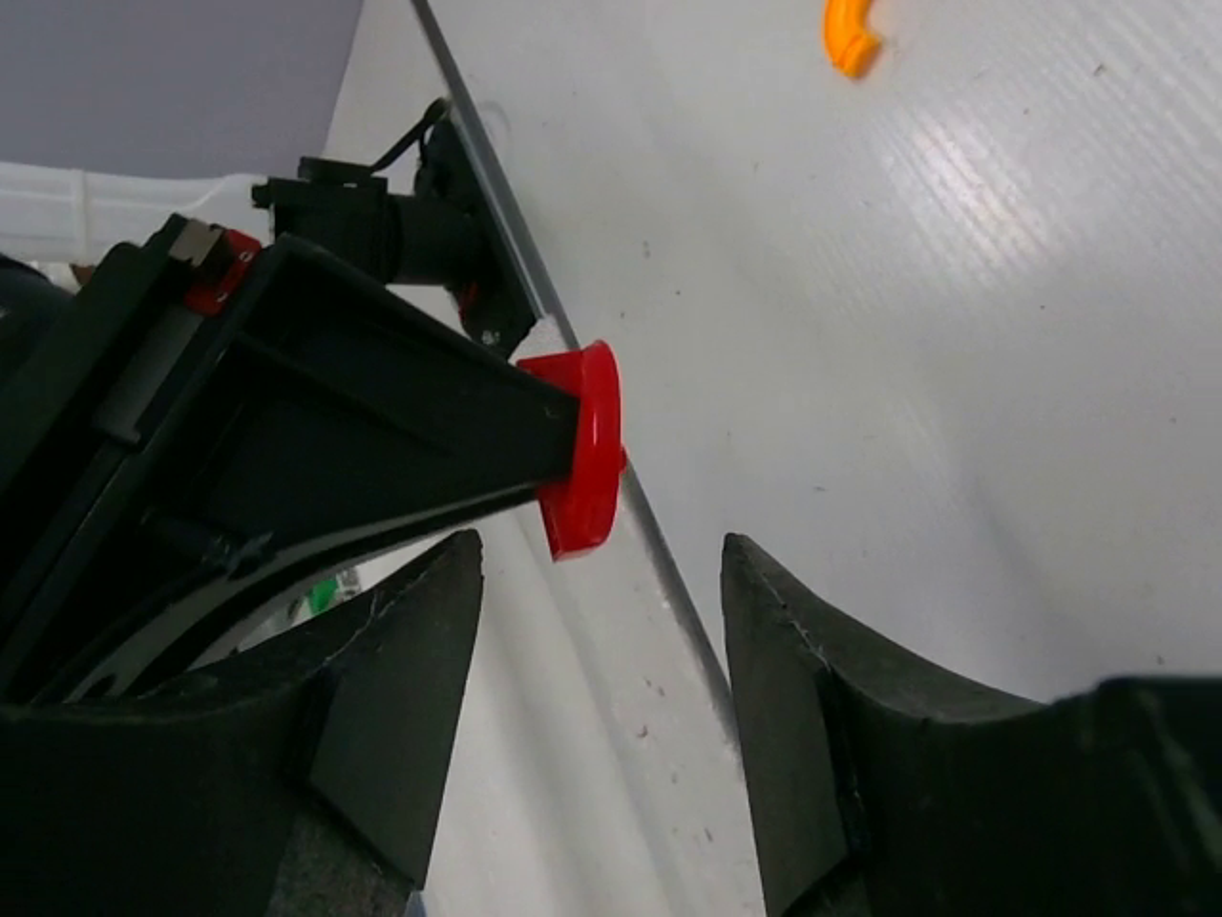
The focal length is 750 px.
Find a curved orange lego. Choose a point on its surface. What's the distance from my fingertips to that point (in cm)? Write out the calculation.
Where the fingertips would meet: at (599, 547), depth ≈ 14.9 cm
Curved orange lego: at (850, 42), depth ≈ 29.0 cm
Forward = object depth - fingertip depth = 29.0 - 14.9 = 14.1 cm
Right of the fingertips ≈ 9.3 cm
Down from the fingertips ≈ -17.9 cm
Total distance = √(forward² + right² + down²) = √(14.1² + 9.3² + (-17.9)²) = 24.6 cm
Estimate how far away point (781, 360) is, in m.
0.340
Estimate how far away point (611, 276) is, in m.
0.433
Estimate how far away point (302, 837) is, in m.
0.068
